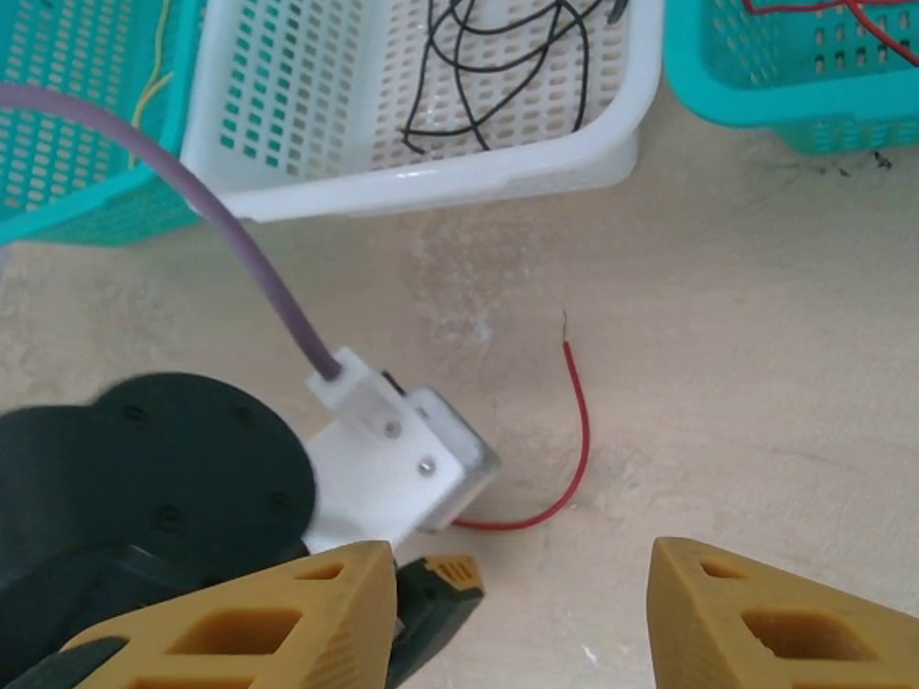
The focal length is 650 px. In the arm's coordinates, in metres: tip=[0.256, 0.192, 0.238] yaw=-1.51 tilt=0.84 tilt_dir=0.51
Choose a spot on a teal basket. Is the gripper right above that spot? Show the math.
Teal basket: at (836, 87)
Spot straight below the gripper: (742, 530)
Gap right in the image ≈ 0.057 m
Gap up in the image ≈ 0.141 m
Image right, in the arm's axes = (cos(yaw), sin(yaw)) = (cos(-1.51), sin(-1.51)) = (0.061, -0.998)
Image up, in the arm's axes = (-sin(yaw), cos(yaw)) = (0.998, 0.061)
Move = gap right × image right + gap up × image up = 0.057 × (0.061, -0.998) + 0.141 × (0.998, 0.061) = (0.144, -0.048) m
Target = tip + move = (0.256, 0.192) + (0.144, -0.048) = (0.400, 0.144) m
Length of the move = √(0.144² + (-0.048)²) = 0.152 m
Lined up (within 0.02 m)? 0.152 ≥ 0.02, so no
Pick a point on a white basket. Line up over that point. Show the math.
White basket: at (314, 31)
Spot straight below the gripper: (742, 530)
Gap right in the image ≈ -0.229 m
Gap up in the image ≈ 0.306 m
Image right, in the arm's axes = (cos(yaw), sin(yaw)) = (cos(-1.51), sin(-1.51)) = (0.061, -0.998)
Image up, in the arm's axes = (-sin(yaw), cos(yaw)) = (0.998, 0.061)
Move = gap right × image right + gap up × image up = -0.229 × (0.061, -0.998) + 0.306 × (0.998, 0.061) = (0.291, 0.247) m
Target = tip + move = (0.256, 0.192) + (0.291, 0.247) = (0.547, 0.439) m
Length of the move = √(0.291² + 0.247²) = 0.382 m
Already lined up (within 0.02 m)? 0.382 ≥ 0.02, so no
